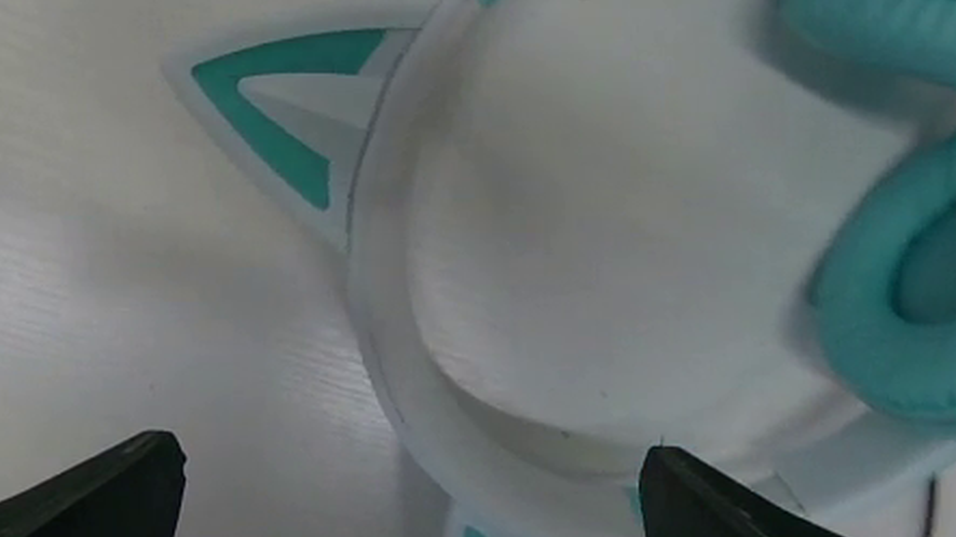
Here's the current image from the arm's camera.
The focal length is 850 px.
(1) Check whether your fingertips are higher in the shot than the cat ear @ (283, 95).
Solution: No.
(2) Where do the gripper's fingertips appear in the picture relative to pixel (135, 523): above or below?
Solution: The gripper's fingertips appear above pixel (135, 523) in the picture.
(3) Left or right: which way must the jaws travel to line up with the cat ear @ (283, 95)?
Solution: Horizontally, the cat ear @ (283, 95) is offset from the gripper to the left.
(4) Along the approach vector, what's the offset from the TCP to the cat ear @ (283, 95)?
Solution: Ignoring sideways offset, the cat ear @ (283, 95) is ahead of the fingertips along the approach axis by 6.8 cm.
